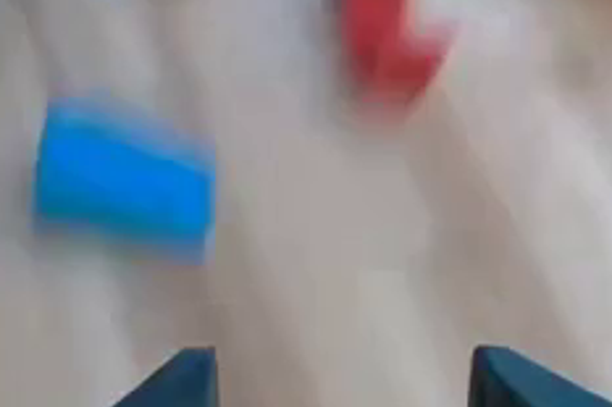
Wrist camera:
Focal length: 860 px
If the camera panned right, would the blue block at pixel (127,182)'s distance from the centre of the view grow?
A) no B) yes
B)
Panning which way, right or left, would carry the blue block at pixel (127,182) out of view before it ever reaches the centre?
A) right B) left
A)
